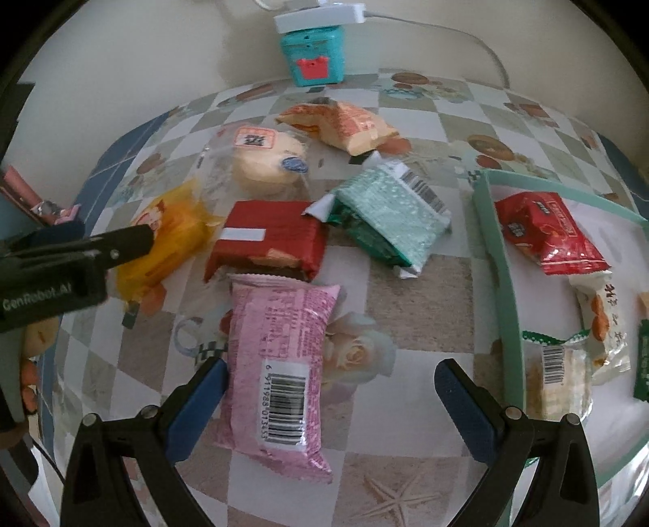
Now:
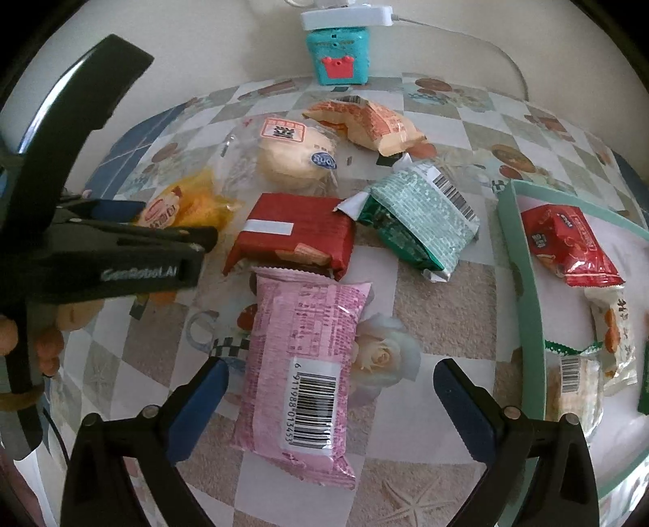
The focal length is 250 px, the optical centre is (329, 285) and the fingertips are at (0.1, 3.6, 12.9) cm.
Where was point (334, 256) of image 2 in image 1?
[304, 258]
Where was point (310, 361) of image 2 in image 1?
[280, 363]
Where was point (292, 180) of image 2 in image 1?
[266, 186]
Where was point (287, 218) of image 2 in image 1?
[260, 224]
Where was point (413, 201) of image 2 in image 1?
[379, 199]
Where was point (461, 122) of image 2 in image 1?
[437, 114]
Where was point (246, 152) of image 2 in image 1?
[221, 162]
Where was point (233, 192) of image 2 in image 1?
[212, 202]
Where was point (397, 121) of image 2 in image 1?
[367, 119]
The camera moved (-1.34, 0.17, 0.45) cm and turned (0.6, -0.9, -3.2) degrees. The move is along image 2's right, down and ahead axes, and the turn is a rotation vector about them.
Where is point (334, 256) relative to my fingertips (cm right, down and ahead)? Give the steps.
In image 1: (304, 258)
Lens distortion: small
Corrected for the turn = (304, 258) rotated by (-0.6, 0.9, 3.2) degrees = (309, 259)
Shift in x = 309 - 334 = -25 px
Pixels from centre = 309 - 329 = -20 px
Depth = (focal length * move right - pixels from centre * move ahead) / shift = (250 * (-1.34) - (-20) * 0.45) / (-25) = (-335 - (-9)) / (-25) = -326 / (-25) = 13.0 cm
Right of the camera = (x - centre x) * depth / focal length = (334 - 329) * 13.0 / 250 = 0.3 cm
Down from the camera = (y - centre y) * depth / focal length = (256 - 285) * 13.0 / 250 = -1.5 cm
From the fingertips = (right, down, depth) - fingertips = (0.3, -1.5, 13.0) - (0.1, 3.6, 12.9) = (0.2, -5.1, 0.1) cm
If I closed now, would that point be between the fingertips? no
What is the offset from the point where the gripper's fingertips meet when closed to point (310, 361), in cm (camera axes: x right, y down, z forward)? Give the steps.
In image 1: (280, 363)
Lens distortion: small
Corrected for the turn = (280, 363) rotated by (-0.6, 0.9, 3.2) degrees = (280, 363)
Shift in x = 280 - 310 = -30 px
Pixels from centre = 280 - 329 = -49 px
Depth = (focal length * move right - pixels from centre * move ahead) / shift = (250 * (-1.34) - (-49) * 0.45) / (-30) = (-335 - (-22.05)) / (-30) = -312.95 / (-30) = 10.4 cm
Right of the camera = (x - centre x) * depth / focal length = (310 - 329) * 10.4 / 250 = -0.8 cm
Down from the camera = (y - centre y) * depth / focal length = (361 - 285) * 10.4 / 250 = 3.2 cm
From the fingertips = (right, down, depth) - fingertips = (-0.8, 3.2, 10.4) - (0.1, 3.6, 12.9) = (-0.9, -0.4, -2.5) cm
If I closed now, would that point be between the fingertips? maybe
